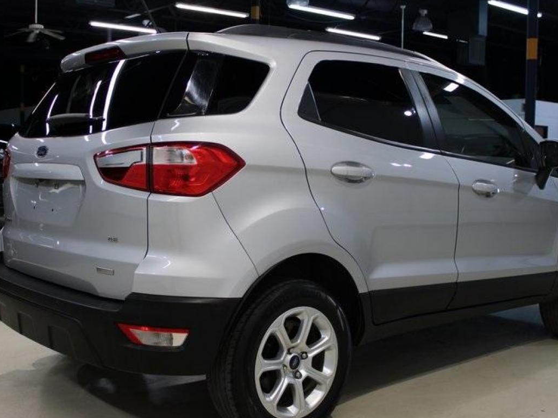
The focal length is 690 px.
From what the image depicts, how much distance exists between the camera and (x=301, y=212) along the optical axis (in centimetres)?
257

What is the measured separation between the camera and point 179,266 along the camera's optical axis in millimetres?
2302

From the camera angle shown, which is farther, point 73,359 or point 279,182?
point 73,359

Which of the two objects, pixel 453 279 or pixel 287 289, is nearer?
pixel 287 289

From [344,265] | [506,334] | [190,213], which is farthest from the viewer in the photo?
[506,334]

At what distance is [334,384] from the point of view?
109 inches

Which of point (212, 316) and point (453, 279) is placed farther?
point (453, 279)

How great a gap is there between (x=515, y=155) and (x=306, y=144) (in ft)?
5.19

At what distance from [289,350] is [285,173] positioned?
672 millimetres

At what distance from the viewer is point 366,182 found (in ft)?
9.31

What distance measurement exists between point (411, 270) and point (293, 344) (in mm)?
740

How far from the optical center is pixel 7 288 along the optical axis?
2.75 meters

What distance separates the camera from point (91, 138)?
8.29 ft

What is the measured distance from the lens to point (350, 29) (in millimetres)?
22858

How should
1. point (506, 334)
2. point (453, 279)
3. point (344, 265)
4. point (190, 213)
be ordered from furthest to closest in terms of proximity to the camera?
point (506, 334) > point (453, 279) > point (344, 265) > point (190, 213)

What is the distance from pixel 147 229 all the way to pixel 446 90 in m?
1.81

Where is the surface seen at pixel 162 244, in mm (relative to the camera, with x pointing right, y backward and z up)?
(-394, -2309, -119)

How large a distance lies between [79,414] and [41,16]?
69.5 feet

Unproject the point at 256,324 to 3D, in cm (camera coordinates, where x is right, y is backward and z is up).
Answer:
(-8, -246, -42)

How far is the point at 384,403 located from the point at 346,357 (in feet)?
1.62

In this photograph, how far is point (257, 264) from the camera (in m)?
2.43

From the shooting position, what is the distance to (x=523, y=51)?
90.4 feet

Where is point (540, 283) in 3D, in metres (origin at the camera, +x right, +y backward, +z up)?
(1.44, -3.83, -0.41)
